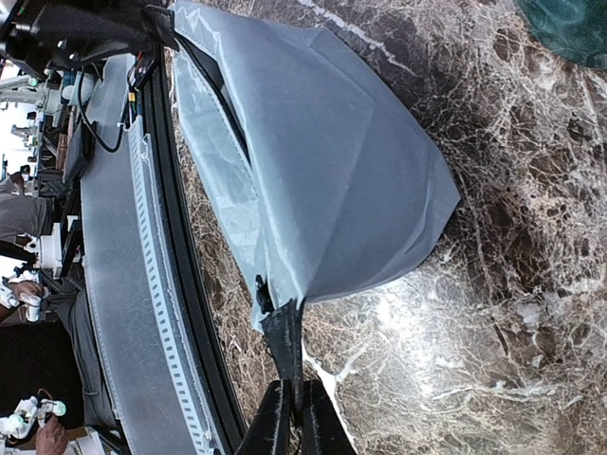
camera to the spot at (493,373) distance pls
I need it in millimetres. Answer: 130 mm
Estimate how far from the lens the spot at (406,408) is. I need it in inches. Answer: 6.3 in
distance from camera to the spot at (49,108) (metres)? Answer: 1.004 m
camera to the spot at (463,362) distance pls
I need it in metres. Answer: 0.141 m
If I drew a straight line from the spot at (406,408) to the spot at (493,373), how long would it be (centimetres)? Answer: 5.6 cm
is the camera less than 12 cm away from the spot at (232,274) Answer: No
